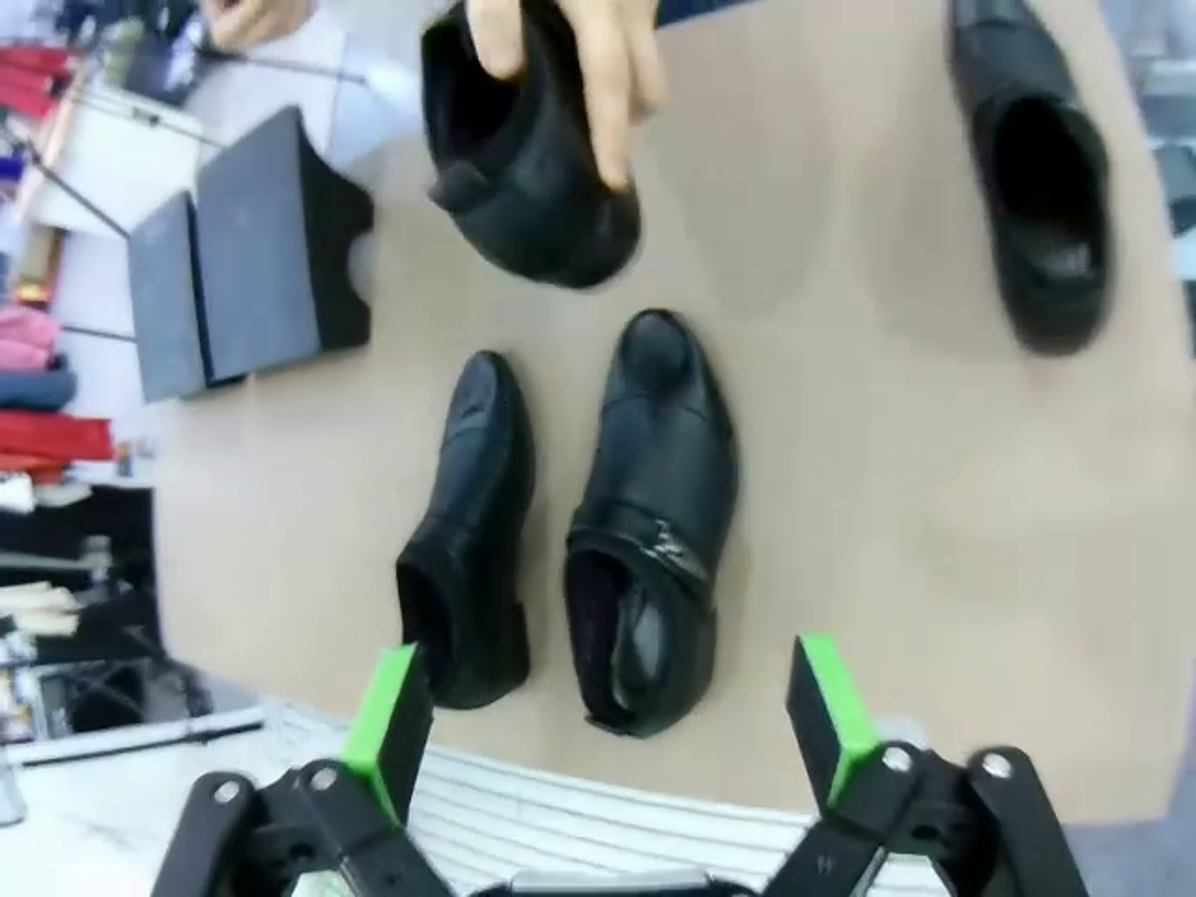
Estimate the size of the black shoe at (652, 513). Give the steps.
Actual span: about 26.1 cm
Opposite edges: (622, 734), (680, 319)
Span in pixels = sqrt((680 - 622)^2 + (734 - 319)^2) = 419 px
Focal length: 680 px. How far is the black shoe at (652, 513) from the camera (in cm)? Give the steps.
Depth = focal length * actual span / span in pixels = 680 * 26.1 / 419 = 42.4 cm
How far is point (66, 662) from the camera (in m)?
2.312
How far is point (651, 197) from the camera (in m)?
0.475
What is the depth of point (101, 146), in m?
2.341
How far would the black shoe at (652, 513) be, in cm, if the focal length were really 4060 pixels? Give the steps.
Depth = focal length * actual span / span in pixels = 4060 * 26.1 / 419 = 252.9 cm
